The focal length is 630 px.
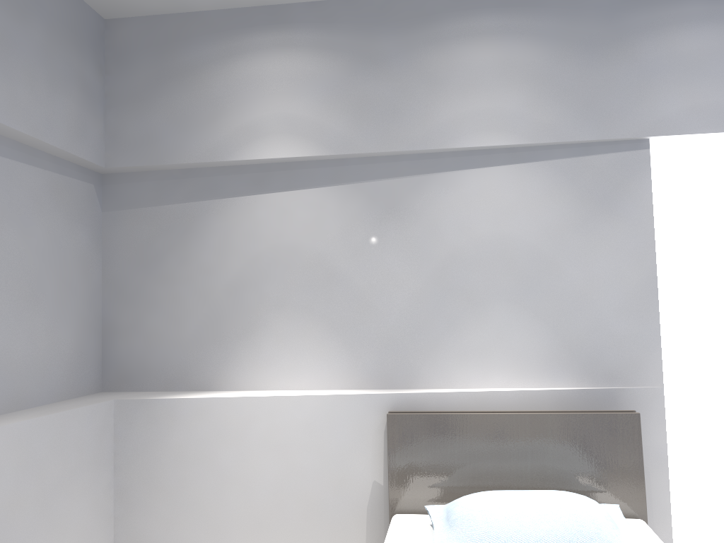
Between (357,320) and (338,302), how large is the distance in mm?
126

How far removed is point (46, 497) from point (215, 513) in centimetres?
71

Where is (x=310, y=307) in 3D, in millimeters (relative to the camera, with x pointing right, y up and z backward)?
(-248, -173, -2987)

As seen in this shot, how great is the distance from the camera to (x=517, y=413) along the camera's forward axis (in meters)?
2.61

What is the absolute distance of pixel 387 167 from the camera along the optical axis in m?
2.97

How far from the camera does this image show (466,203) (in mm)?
2908

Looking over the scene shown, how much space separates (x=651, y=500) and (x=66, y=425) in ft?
8.07

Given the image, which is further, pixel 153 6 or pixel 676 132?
pixel 153 6

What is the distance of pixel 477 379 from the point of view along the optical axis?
2.85 m

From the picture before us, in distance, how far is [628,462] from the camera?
252cm

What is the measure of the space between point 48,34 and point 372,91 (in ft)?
4.63

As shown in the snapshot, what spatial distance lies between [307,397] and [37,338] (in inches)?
46.3

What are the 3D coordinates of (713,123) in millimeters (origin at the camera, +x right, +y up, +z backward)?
(1540, 648, -2745)

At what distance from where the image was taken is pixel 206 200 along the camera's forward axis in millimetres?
3101

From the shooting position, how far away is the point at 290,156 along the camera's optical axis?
296 centimetres

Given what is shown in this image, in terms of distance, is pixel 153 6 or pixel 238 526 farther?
pixel 153 6

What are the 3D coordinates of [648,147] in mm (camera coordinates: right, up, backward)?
(1281, 554, -2801)

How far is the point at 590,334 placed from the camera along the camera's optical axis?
2787mm

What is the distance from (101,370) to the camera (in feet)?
10.2

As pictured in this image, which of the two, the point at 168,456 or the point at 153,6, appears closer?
the point at 168,456

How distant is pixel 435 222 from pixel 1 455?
196 centimetres
